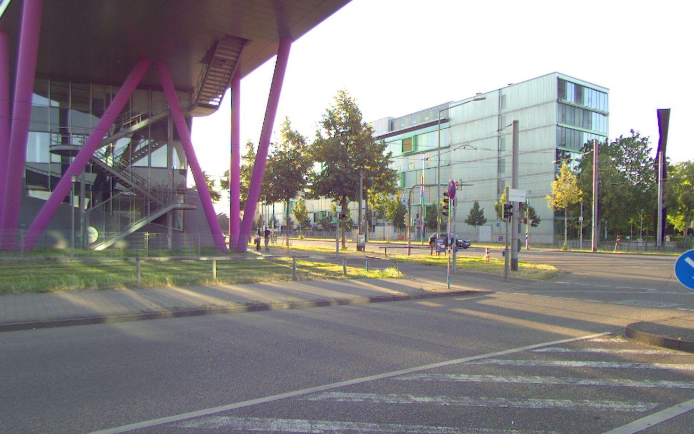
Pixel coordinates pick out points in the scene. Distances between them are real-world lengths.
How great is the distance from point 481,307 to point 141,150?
37342mm

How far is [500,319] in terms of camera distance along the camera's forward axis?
8791 mm

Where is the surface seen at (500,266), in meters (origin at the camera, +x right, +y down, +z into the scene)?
(6.76, 2.15, 21.00)

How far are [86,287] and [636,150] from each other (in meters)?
76.4

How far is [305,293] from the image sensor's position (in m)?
11.5

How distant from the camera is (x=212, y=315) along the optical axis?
29.1 feet

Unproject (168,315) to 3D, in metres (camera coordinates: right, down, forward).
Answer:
(-3.44, 1.83, 8.66)

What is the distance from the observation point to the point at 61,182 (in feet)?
86.2

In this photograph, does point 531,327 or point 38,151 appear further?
point 38,151

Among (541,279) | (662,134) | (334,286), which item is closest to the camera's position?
(334,286)

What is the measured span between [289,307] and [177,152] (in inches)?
1132

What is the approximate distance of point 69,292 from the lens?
10105mm

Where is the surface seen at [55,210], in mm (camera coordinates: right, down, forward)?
(-20600, -470, 31577)

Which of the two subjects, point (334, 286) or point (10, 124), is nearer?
point (334, 286)

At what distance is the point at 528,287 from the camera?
15.1 m

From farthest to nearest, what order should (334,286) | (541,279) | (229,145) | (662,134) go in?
(662,134), (229,145), (541,279), (334,286)

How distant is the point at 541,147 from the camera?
256 ft

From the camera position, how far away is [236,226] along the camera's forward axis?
3254 centimetres

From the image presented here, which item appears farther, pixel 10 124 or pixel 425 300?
pixel 10 124

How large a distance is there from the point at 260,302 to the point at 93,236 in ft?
74.1

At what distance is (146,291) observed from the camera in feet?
34.4

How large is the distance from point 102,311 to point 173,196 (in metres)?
23.7

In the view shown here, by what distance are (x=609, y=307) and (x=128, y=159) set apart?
32761mm
